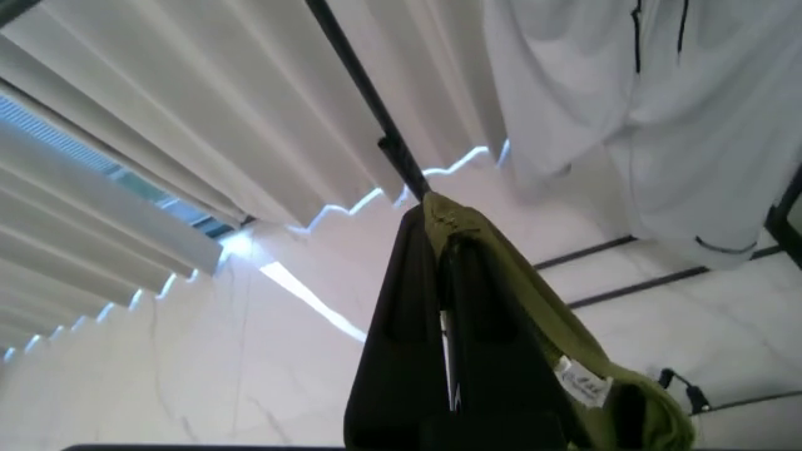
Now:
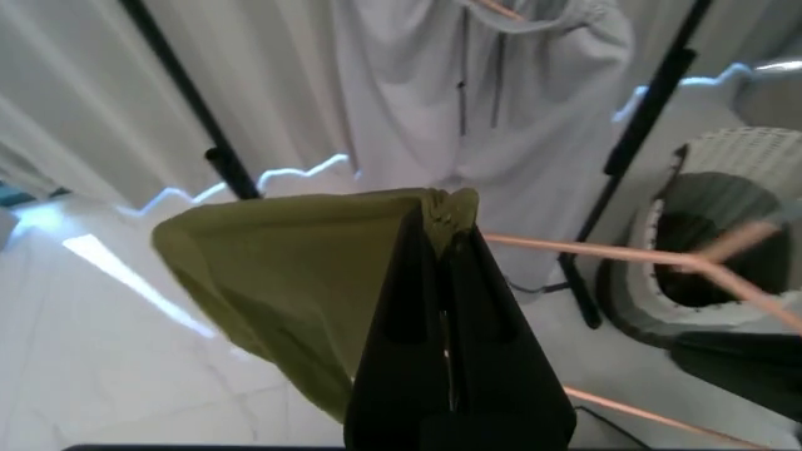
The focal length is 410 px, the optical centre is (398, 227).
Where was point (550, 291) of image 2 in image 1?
[760, 256]
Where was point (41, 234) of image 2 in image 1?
[238, 258]
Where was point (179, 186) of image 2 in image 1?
[336, 201]
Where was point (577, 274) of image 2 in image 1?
[795, 236]
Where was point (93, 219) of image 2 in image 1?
[273, 240]
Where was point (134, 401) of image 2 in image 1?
[326, 393]
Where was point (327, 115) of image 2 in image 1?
[463, 109]
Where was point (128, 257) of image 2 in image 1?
[304, 268]
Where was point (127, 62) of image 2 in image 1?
[289, 96]
